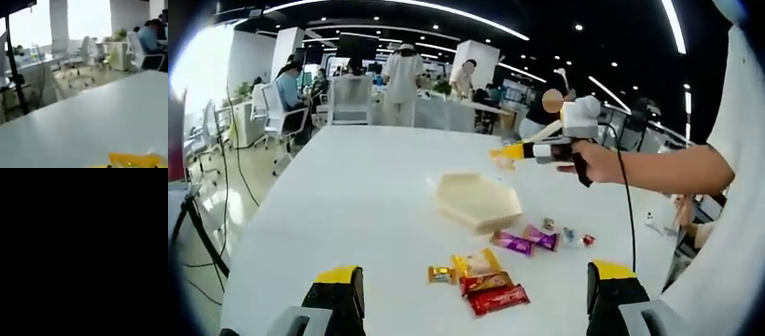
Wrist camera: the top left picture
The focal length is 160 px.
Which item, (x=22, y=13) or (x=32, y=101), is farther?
(x=22, y=13)

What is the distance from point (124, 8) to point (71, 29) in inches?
92.68

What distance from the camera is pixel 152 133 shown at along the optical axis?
0.364 meters

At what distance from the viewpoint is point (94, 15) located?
510.5 centimetres

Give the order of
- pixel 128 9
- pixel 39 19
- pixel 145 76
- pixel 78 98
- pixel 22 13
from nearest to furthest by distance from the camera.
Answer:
pixel 78 98
pixel 145 76
pixel 22 13
pixel 39 19
pixel 128 9

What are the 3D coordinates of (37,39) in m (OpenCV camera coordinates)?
(-1.430, -1.289, 4.355)

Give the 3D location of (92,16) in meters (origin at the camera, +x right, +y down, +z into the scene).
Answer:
(0.179, -2.331, 5.079)

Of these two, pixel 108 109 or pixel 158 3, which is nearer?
pixel 108 109

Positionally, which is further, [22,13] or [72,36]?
[72,36]

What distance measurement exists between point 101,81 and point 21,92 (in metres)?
2.602

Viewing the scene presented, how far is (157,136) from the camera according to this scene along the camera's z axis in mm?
345

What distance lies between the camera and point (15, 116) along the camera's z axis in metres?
2.426

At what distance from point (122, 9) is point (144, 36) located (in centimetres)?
410.6

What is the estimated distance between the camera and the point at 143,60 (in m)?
2.024

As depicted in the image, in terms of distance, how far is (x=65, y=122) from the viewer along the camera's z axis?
50.4cm

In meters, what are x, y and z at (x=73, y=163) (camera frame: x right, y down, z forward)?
(-0.035, 0.176, 0.320)

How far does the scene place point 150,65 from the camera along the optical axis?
202.6 cm

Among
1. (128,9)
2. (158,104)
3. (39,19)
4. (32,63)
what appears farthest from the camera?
(128,9)

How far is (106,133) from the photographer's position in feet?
1.342

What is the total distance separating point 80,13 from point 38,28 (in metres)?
1.487

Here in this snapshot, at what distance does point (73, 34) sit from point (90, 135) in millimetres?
4825

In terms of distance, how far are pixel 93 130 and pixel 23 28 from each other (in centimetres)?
441.1

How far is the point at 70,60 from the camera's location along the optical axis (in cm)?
335.4
